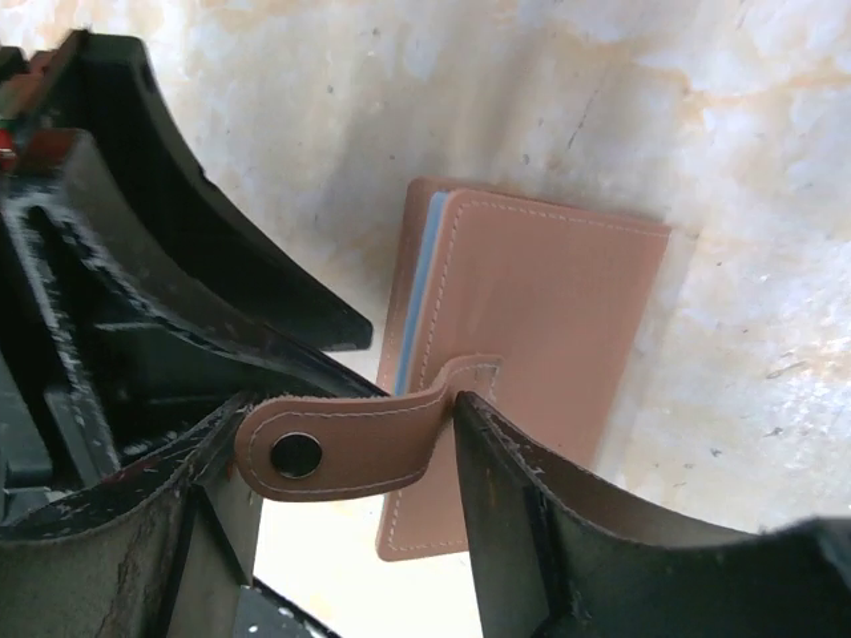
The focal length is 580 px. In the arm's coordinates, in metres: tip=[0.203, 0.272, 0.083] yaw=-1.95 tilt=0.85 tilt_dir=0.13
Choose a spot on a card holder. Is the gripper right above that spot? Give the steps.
Card holder: at (524, 275)
Where the gripper would land: (455, 352)
Gap right in the picture ≈ 0.037 m
Gap up in the picture ≈ 0.033 m
Picture right, in the arm's axes = (cos(yaw), sin(yaw)) = (cos(-1.95), sin(-1.95)) = (-0.370, -0.929)
Picture up, in the arm's axes = (-sin(yaw), cos(yaw)) = (0.929, -0.370)
Move = gap right × picture right + gap up × picture up = 0.037 × (-0.370, -0.929) + 0.033 × (0.929, -0.370) = (0.017, -0.047) m
Goal = tip + move = (0.203, 0.272) + (0.017, -0.047) = (0.220, 0.225) m
Distance to move = √(0.017² + (-0.047)²) = 0.050 m
Lined up (within 0.02 m)? 0.050 ≥ 0.02, so no
